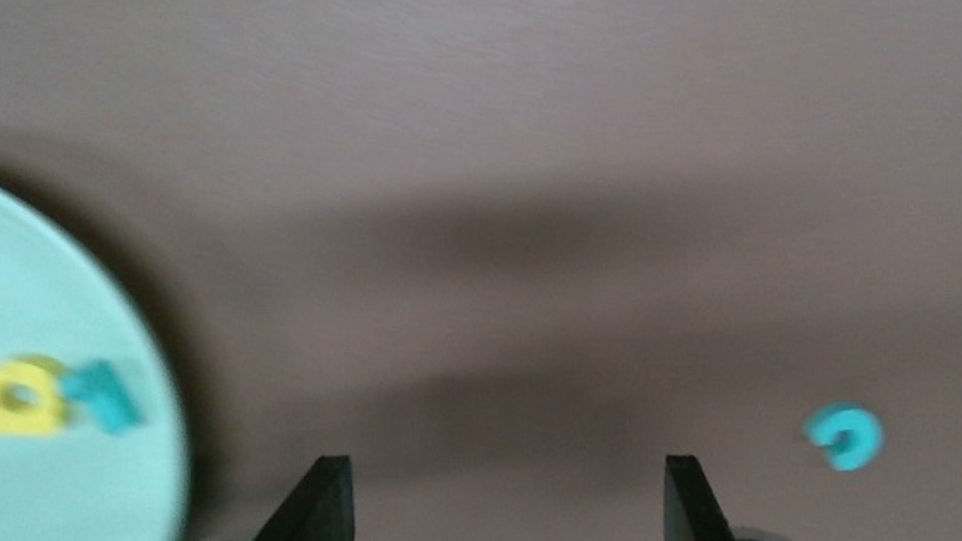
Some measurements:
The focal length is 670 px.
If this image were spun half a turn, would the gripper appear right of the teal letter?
no
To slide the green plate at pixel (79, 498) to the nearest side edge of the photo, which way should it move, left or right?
left
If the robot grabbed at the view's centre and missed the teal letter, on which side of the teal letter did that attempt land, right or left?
right
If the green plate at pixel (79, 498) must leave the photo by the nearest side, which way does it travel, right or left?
left
